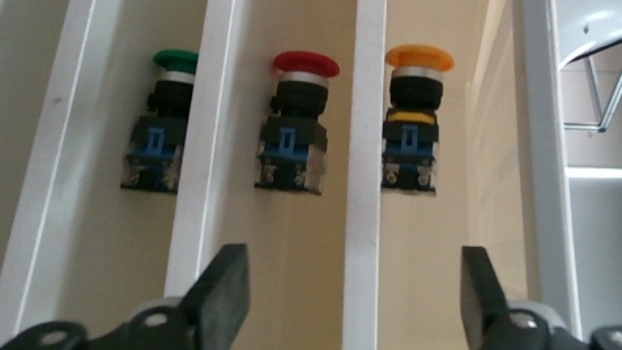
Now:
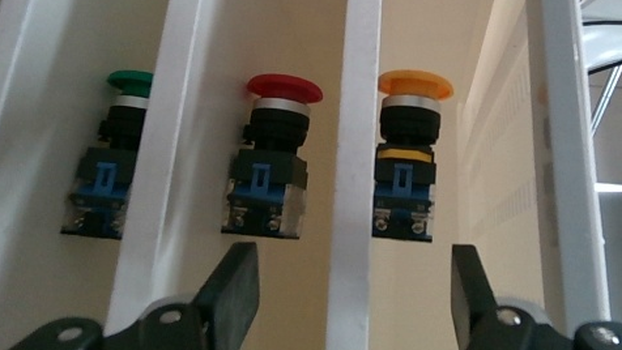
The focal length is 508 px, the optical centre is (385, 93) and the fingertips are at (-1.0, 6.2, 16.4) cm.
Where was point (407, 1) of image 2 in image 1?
out of view
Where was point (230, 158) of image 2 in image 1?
[261, 125]
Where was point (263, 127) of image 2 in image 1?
[288, 97]
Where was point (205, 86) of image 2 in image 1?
[240, 64]
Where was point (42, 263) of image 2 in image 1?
[107, 212]
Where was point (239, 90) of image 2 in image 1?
[267, 66]
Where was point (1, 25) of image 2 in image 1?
[73, 11]
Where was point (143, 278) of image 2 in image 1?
[194, 231]
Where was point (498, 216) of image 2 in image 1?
[498, 178]
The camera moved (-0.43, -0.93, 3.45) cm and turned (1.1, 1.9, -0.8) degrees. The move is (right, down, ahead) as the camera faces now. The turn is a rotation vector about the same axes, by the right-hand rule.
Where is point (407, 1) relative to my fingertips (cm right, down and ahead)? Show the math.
Match in image 1: out of view, so can't triangulate
Depth ~ 29.7 cm
Right of the camera = (x - centre x) * depth / focal length = (407 - 385) * 29.7 / 508 = 1.3 cm
Down from the camera = (y - centre y) * depth / focal length = (1 - 93) * 29.7 / 508 = -5.4 cm
Offset = (right, down, depth) - fingertips = (1.3, -5.4, 29.7) - (-1.0, 6.2, 16.4) = (2.3, -11.6, 13.3) cm
Between the fingers? no
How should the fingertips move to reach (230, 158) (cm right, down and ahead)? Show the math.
Match in image 1: (261, 125)
Lens distortion: small
Without the rotation = (261, 125) rotated by (-1.1, -1.9, 0.8) degrees = (242, 133)
Parallax in y = 133 - 158 = -25 px
Pixels from centre = 133 - 93 = 40 px
Depth = (focal length * move down - pixels from centre * move ahead) / parallax = (508 * (-0.93) - 40 * 3.45) / (-25) = (-472.44 - 138) / (-25) = -610.44 / (-25) = 24.4 cm
Right of the camera = (x - centre x) * depth / focal length = (230 - 385) * 24.4 / 508 = -7.4 cm
Down from the camera = (y - centre y) * depth / focal length = (158 - 93) * 24.4 / 508 = 3.1 cm
Offset = (right, down, depth) - fingertips = (-7.4, 3.1, 24.4) - (-1.0, 6.2, 16.4) = (-6.4, -3.1, 8.0) cm
Between the fingers? no
